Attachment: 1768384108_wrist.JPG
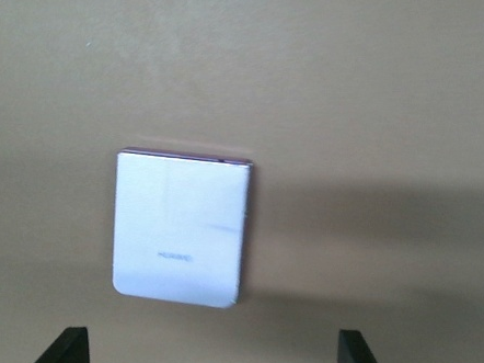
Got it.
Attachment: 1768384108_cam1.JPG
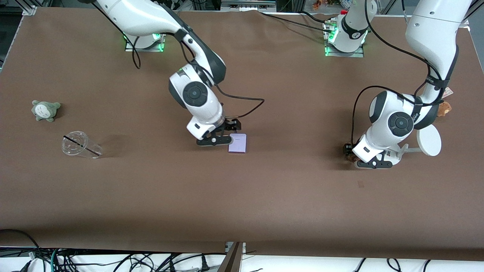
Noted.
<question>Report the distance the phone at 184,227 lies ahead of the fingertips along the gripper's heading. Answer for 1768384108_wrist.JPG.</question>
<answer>approx. 0.077 m</answer>
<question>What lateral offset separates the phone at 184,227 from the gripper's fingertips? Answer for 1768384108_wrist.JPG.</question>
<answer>left 0.023 m</answer>
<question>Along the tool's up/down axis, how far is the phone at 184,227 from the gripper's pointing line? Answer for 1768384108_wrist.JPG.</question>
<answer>up 0.028 m</answer>
